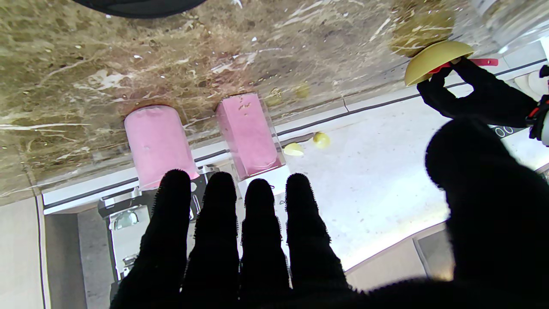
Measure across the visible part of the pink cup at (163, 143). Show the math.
True span: about 5.7 cm
Edge pixels: (132, 152), (186, 138)
Span in the image = sqrt((186 - 132)^2 + (152 - 138)^2) = 56 px
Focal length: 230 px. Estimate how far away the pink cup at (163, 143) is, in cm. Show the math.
Distance from the camera = focal length * true span / span in the image = 230 * 5.7 / 56 = 23.4 cm
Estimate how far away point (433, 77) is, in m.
0.391
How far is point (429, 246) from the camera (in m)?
0.527
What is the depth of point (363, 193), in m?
0.539
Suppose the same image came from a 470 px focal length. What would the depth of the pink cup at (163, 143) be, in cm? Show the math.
Distance from the camera = focal length * true span / span in the image = 470 * 5.7 / 56 = 47.8 cm
